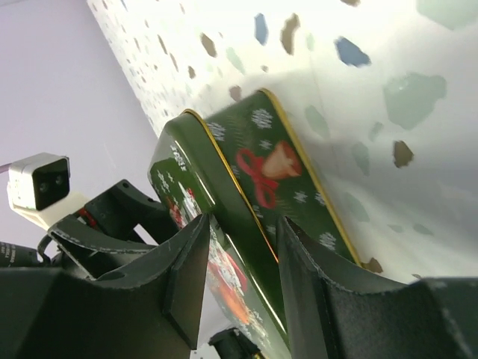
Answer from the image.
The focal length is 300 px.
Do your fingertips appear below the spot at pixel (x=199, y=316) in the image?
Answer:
No.
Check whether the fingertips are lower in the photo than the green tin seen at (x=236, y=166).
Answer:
Yes.
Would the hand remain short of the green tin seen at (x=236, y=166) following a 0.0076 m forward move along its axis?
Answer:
Yes.
